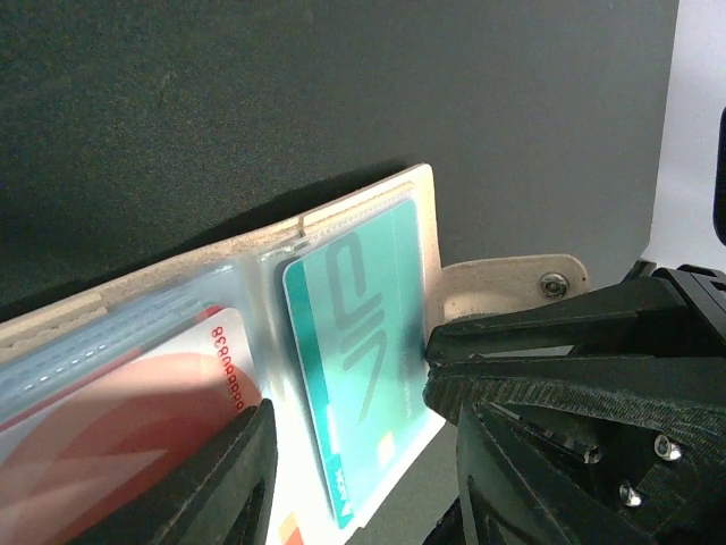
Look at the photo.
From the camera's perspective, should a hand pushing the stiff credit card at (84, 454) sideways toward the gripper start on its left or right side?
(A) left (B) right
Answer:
(A) left
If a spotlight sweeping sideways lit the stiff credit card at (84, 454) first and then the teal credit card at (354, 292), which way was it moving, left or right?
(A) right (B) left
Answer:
(A) right
